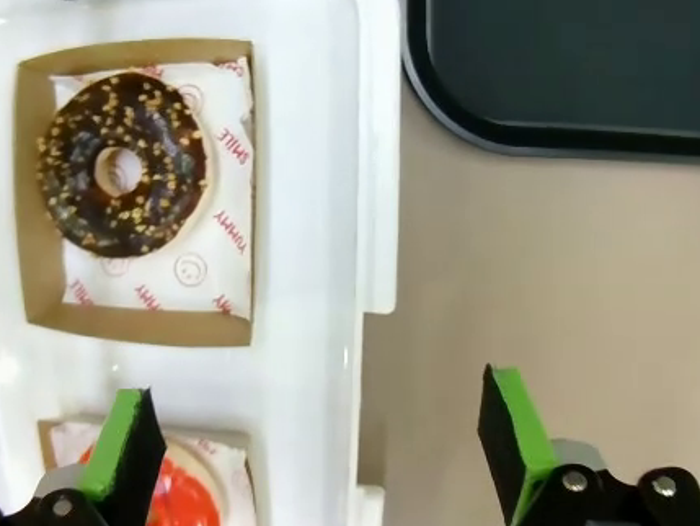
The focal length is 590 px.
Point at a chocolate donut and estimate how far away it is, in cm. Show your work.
Location: (123, 164)
Edge pixels: (83, 88), (162, 246)
Size in the image = sqrt((162 - 83)^2 + (246 - 88)^2) = 177 px
Actual size ≈ 8.8 cm
Depth = focal length * actual size / size in the image = 590 * 8.8 / 177 = 29.3 cm
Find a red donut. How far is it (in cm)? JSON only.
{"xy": [178, 518], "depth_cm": 29.6}
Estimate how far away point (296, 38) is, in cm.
28.1
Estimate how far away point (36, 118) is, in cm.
29.7
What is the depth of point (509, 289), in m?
0.281
